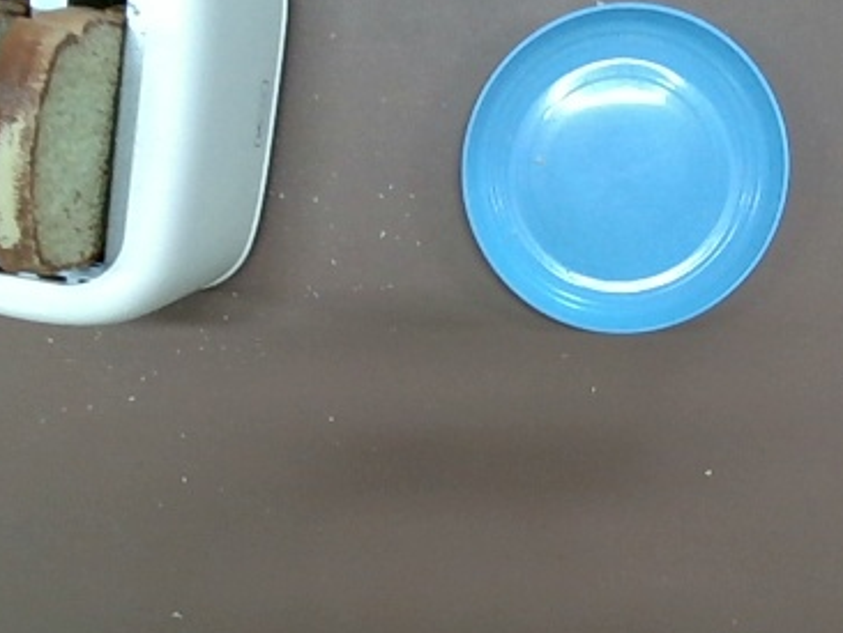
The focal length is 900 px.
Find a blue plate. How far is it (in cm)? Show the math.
Pixel: (625, 150)
Endpoints: (626, 5), (626, 332)
Apparent size = 332 - 5 = 327 px
Physical size ≈ 19.7 cm
Distance = focal length × physical size / apparent size = 900 × 19.7 / 327 = 54.2 cm
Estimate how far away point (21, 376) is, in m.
0.579
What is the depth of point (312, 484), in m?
0.602
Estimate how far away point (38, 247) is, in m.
0.346
